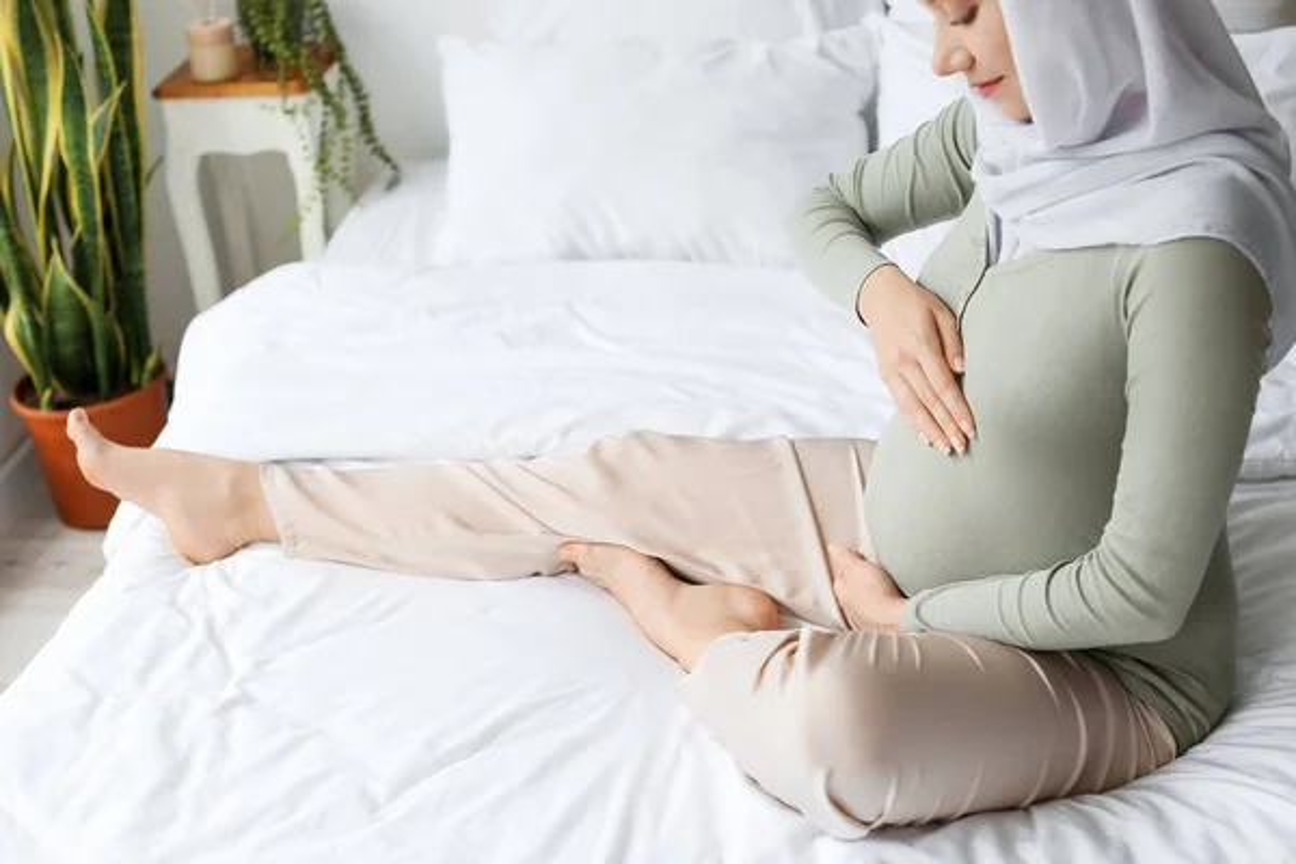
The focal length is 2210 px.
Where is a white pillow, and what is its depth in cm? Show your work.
Pixel: (646, 143)
Edges: (452, 169), (862, 117)
Size in pixels = √((862 - 452)² + (169 - 117)²) = 413 px
Actual size ≈ 59.4 cm
Depth = focal length · actual size / size in pixels = 2210 · 59.4 / 413 = 317.9 cm
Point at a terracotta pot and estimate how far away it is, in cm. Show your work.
Pixel: (61, 450)
Edges: (48, 484), (165, 370)
Size in pixels = √((165 - 48)² + (484 - 370)²) = 163 px
Actual size ≈ 25.1 cm
Depth = focal length · actual size / size in pixels = 2210 · 25.1 / 163 = 340.3 cm
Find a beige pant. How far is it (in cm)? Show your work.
Pixel: (780, 681)
Edges: (268, 467), (1143, 772)
Size in pixels = √((1143 - 268)² + (772 - 467)²) = 927 px
Actual size ≈ 88.5 cm
Depth = focal length · actual size / size in pixels = 2210 · 88.5 / 927 = 211.0 cm
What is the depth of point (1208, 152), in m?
1.96
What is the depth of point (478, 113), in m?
3.25
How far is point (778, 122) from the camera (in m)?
3.17
